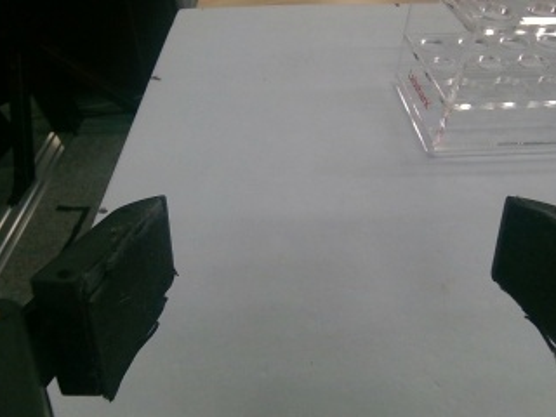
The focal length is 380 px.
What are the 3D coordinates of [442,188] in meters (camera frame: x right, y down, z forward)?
(0.084, -0.010, 0.188)

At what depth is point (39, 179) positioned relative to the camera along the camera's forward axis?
1227 mm

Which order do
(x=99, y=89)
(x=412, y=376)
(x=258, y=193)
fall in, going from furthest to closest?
(x=99, y=89), (x=258, y=193), (x=412, y=376)

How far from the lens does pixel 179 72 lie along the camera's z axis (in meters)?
0.273

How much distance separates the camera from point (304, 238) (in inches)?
6.67

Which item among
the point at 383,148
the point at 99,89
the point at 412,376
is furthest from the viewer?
the point at 99,89

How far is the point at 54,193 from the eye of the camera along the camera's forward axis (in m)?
1.183

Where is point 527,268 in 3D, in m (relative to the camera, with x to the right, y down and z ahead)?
(0.059, 0.014, 0.086)

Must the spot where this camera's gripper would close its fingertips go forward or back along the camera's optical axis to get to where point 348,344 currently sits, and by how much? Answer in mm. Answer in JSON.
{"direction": "forward", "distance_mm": 25}

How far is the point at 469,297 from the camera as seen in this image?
0.483 feet

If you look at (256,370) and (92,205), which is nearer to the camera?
(256,370)

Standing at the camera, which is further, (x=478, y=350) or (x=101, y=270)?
(x=478, y=350)

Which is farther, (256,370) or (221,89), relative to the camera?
(221,89)

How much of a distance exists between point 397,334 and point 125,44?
4.251 ft

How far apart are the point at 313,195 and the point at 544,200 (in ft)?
0.377

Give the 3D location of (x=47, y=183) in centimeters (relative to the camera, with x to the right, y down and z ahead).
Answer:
(-72.6, -8.0, 121.5)

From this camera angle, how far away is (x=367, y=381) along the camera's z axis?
0.127 m

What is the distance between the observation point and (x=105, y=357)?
6.5 centimetres

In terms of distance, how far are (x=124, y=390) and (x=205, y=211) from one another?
82 mm

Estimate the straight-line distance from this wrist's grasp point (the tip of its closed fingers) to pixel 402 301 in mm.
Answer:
61

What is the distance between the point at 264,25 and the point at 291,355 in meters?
0.283

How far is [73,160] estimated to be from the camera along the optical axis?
1.285m

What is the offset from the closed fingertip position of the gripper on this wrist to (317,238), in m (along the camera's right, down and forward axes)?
(0.003, 0.012, 0.058)

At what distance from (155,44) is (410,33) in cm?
116.6

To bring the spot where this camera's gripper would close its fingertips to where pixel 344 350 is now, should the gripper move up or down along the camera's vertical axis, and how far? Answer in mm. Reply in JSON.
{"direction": "down", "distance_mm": 49}

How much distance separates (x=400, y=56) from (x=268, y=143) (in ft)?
0.450

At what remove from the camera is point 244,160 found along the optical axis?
0.206m
